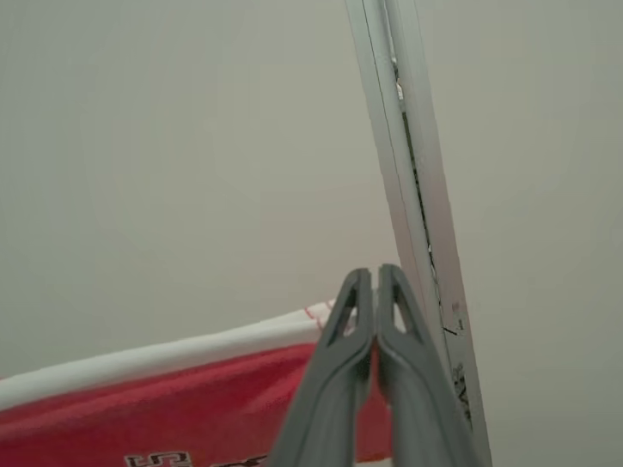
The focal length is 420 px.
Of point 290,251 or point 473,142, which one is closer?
point 473,142

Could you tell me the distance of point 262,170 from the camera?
47.7 cm

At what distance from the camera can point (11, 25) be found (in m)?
0.534

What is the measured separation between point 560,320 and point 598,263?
71 millimetres

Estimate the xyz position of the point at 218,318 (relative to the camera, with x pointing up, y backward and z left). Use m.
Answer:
(-0.104, -0.543, 0.111)

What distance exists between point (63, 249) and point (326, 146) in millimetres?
395

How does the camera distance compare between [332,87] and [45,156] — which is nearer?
[332,87]

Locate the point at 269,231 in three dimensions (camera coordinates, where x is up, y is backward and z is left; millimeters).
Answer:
(3, -501, 47)

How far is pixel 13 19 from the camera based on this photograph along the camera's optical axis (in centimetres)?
53.1

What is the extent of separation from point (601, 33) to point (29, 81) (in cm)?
64.1

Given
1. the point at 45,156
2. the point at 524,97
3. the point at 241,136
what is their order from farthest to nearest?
the point at 45,156
the point at 241,136
the point at 524,97

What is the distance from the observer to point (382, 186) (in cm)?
45.9

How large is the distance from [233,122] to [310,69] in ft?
0.334

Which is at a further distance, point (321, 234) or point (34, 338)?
point (34, 338)

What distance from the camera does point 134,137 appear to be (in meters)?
0.512

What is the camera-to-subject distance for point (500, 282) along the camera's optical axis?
43.9cm

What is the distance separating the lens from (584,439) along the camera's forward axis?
42.9 cm

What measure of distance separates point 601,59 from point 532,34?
6.7 cm

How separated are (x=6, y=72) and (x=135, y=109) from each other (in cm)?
20.0

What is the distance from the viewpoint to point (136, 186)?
21.13 inches

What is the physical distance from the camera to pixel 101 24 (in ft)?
1.581

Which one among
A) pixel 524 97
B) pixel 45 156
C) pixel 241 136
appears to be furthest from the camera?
pixel 45 156

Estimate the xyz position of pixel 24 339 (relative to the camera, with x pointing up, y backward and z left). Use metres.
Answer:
(-0.158, -0.696, 0.427)
